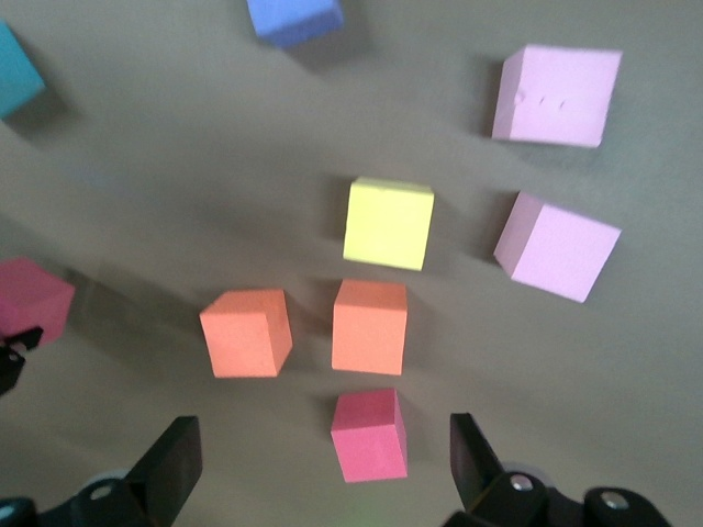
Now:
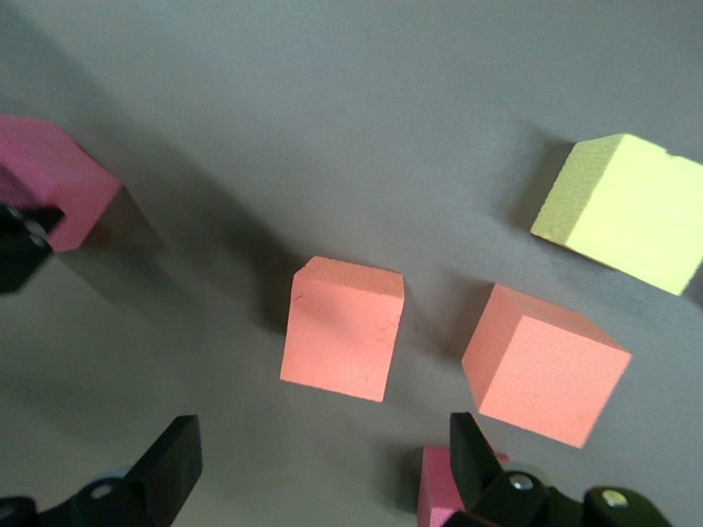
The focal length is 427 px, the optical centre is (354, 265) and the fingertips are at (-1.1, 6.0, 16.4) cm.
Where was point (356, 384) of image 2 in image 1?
[258, 368]
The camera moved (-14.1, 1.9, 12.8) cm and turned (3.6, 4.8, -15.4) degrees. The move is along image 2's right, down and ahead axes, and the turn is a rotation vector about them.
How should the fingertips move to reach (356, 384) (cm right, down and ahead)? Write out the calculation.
Same point in image 1: (258, 368)
Lens distortion: small
With the camera's turn undone = (258, 368) rotated by (-3.6, -4.8, 15.4) degrees = (189, 364)
Shift in x = 189 - 356 = -167 px
Pixels from centre = 189 - 354 = -165 px
Depth = (focal length * move right - pixels from centre * move ahead) / shift = (427 * (-14.1) - (-165) * 12.8) / (-167) = (-6020.7 - (-2112)) / (-167) = -3908.7 / (-167) = 23.4 cm
Right of the camera = (x - centre x) * depth / focal length = (356 - 354) * 23.4 / 427 = 0.1 cm
Down from the camera = (y - centre y) * depth / focal length = (384 - 265) * 23.4 / 427 = 6.5 cm
From the fingertips = (right, down, depth) - fingertips = (0.1, 6.5, 23.4) - (-1.1, 6.0, 16.4) = (1.2, 0.5, 7.0) cm
If I closed now, would that point be between the fingertips? no
